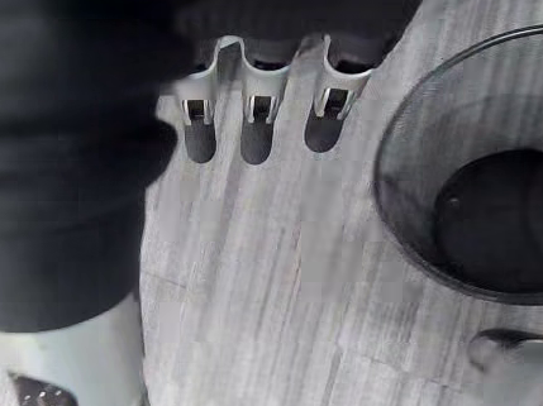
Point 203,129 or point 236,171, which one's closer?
point 203,129

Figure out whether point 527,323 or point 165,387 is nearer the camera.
point 527,323

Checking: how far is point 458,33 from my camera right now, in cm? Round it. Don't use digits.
sixty-five centimetres

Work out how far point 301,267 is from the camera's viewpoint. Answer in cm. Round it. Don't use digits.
sixty-five centimetres

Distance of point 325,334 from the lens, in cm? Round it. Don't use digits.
sixty-one centimetres

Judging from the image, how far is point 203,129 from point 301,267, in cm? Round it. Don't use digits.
fifty-one centimetres

